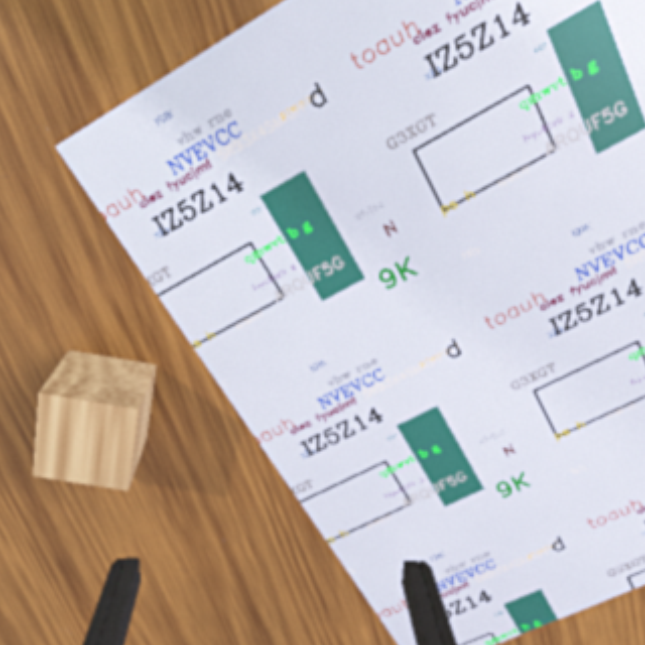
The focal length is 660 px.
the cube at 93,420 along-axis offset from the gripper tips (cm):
12.0
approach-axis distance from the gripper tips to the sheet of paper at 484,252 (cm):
15.3
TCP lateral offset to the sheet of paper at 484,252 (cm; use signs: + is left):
-7.9
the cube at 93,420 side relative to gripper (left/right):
left
